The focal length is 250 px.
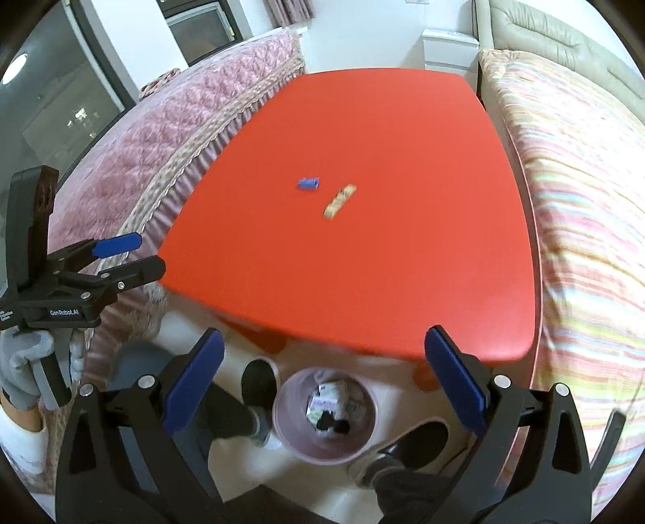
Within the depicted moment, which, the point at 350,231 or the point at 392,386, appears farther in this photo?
the point at 392,386

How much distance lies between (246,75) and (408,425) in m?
0.98

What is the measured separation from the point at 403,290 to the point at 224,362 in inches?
27.16

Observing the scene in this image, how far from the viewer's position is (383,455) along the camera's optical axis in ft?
1.44

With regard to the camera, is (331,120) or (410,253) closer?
(410,253)

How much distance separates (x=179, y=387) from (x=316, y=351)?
650 mm

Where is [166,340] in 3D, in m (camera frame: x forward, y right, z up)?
(0.502, -0.382, -0.194)

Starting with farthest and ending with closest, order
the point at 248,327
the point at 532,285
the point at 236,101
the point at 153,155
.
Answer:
the point at 236,101 → the point at 153,155 → the point at 248,327 → the point at 532,285

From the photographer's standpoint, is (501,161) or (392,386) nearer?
(501,161)

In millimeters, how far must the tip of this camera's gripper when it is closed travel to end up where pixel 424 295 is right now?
134

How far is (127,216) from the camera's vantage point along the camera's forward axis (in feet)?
1.10

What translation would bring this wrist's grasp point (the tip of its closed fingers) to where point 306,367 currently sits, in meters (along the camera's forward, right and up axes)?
(0.532, -0.046, -0.262)

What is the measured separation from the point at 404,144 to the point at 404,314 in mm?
265

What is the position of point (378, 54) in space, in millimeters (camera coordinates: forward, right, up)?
(1369, 432, 1592)

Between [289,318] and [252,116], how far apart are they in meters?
0.52

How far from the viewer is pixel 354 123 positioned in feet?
1.30

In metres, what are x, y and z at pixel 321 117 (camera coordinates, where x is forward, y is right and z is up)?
(0.436, -0.002, 0.287)

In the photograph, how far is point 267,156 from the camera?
398 millimetres

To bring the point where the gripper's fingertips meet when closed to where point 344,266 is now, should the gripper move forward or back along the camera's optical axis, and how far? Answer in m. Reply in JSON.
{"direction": "forward", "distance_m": 0.129}

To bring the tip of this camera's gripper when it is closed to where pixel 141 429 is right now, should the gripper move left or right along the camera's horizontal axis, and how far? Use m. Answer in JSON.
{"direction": "left", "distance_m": 0.051}

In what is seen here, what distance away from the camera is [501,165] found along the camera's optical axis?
0.28 meters

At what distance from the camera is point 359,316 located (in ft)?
0.75

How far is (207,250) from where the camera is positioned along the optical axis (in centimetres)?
31.8

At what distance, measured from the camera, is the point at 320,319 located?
23.5 cm

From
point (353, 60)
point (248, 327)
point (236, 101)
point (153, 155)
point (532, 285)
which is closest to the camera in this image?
point (532, 285)

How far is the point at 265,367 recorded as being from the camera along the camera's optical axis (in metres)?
0.66

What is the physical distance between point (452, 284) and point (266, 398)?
571 mm
